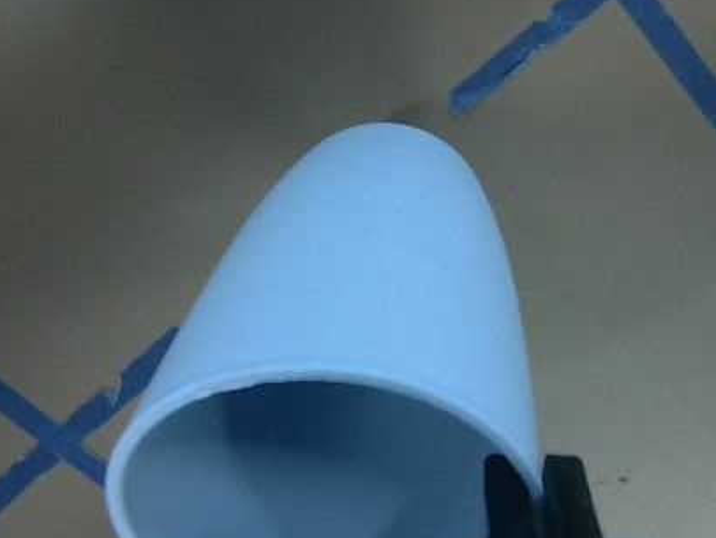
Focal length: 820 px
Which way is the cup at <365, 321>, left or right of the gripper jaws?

left

